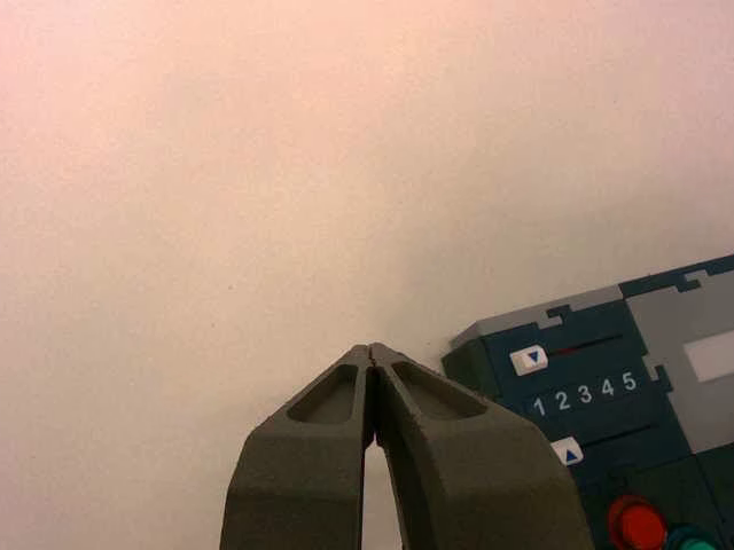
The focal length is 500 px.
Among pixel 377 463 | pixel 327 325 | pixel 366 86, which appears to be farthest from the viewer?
pixel 366 86

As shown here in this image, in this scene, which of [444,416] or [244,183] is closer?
[444,416]

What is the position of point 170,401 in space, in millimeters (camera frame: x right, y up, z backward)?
(-148, -96, -364)

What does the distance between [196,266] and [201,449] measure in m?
0.143

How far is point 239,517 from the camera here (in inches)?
2.66

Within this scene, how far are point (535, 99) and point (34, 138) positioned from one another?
0.457 metres

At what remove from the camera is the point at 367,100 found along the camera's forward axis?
46.1 centimetres

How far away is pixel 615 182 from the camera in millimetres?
453

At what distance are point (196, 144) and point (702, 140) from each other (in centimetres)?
46.1

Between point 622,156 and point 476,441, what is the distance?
0.456m

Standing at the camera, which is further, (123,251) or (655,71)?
(655,71)

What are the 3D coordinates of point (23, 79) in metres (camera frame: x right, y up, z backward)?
(-0.319, 0.182, -0.440)

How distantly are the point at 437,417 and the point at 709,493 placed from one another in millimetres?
291

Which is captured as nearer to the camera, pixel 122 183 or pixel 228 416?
pixel 228 416

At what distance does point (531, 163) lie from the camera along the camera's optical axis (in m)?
0.453

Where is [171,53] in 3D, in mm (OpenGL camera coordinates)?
(-186, 211, -461)

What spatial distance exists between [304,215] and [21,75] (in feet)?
0.992

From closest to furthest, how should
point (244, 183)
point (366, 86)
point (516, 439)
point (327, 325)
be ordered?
point (516, 439) → point (327, 325) → point (244, 183) → point (366, 86)

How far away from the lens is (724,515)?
0.958ft

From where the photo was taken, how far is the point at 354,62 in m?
0.473

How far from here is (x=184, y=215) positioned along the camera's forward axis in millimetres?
411

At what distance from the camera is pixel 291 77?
1.516ft

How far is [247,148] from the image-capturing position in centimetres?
43.5
